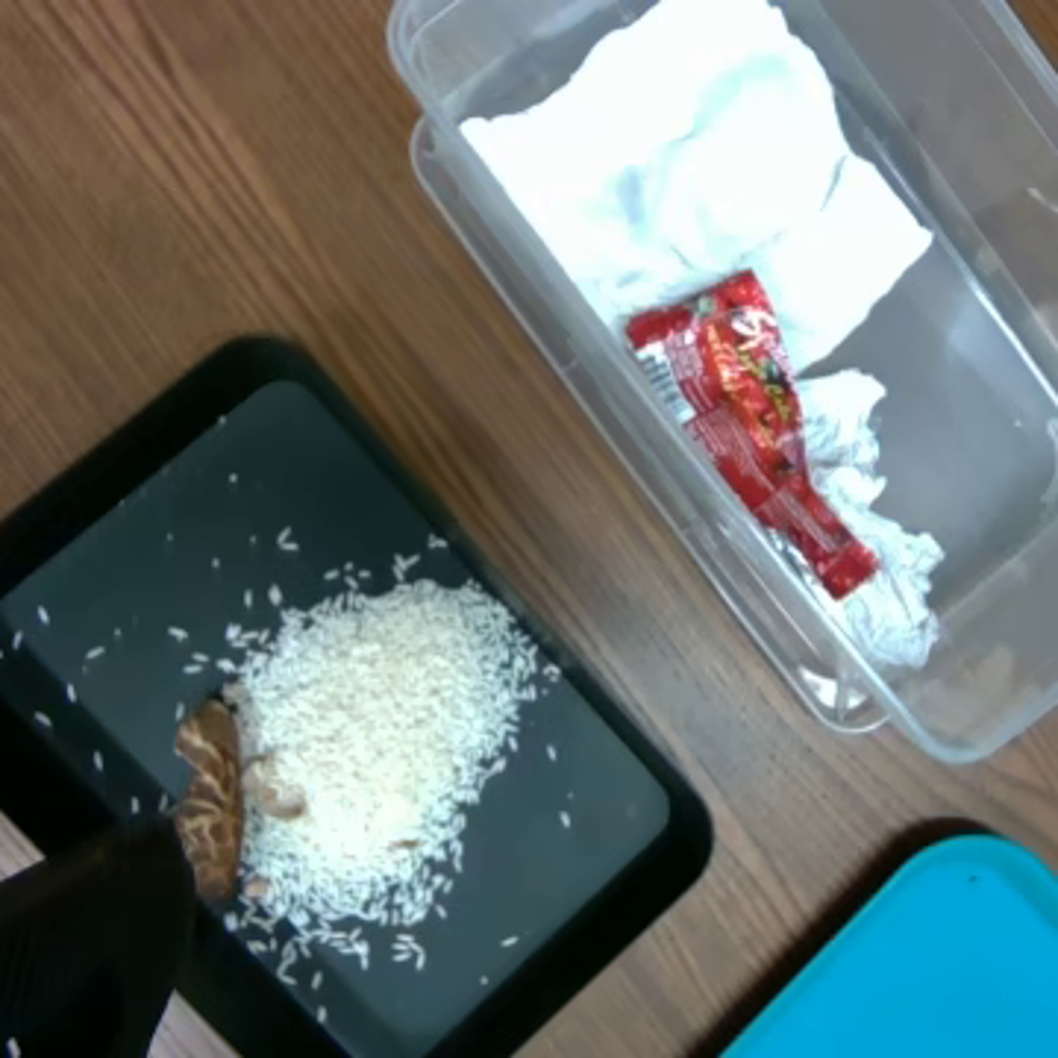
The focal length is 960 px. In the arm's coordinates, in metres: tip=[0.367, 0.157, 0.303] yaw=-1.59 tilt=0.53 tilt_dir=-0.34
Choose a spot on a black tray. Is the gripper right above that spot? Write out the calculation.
Black tray: at (133, 553)
Where the gripper would land: (514, 642)
Gap right in the image: about -0.150 m
Gap up in the image: about 0.034 m
Image right, in the arm's axes = (cos(yaw), sin(yaw)) = (cos(-1.59), sin(-1.59)) = (-0.019, -1.000)
Image up, in the arm's axes = (-sin(yaw), cos(yaw)) = (1.000, -0.019)
Move = gap right * image right + gap up * image up = -0.150 * (-0.019, -1.000) + 0.034 * (1.000, -0.019) = (0.037, 0.149) m
Goal = tip + move = (0.367, 0.157) + (0.037, 0.149) = (0.404, 0.306) m
Distance to move = sqrt(0.037^2 + 0.149^2) = 0.154 m
Lined up (within 0.02 m)? 0.154 >= 0.02, so no
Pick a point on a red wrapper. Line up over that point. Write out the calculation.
Red wrapper: at (709, 342)
Where the gripper would land: (514, 642)
Gap right in the image: about 0.074 m
Gap up in the image: about 0.121 m
Image right, in the arm's axes = (cos(yaw), sin(yaw)) = (cos(-1.59), sin(-1.59)) = (-0.019, -1.000)
Image up, in the arm's axes = (-sin(yaw), cos(yaw)) = (1.000, -0.019)
Move = gap right * image right + gap up * image up = 0.074 * (-0.019, -1.000) + 0.121 * (1.000, -0.019) = (0.120, -0.076) m
Goal = tip + move = (0.367, 0.157) + (0.120, -0.076) = (0.487, 0.081) m
Distance to move = sqrt(0.120^2 + (-0.076)^2) = 0.142 m
Lined up already (within 0.02 m)? 0.142 >= 0.02, so no
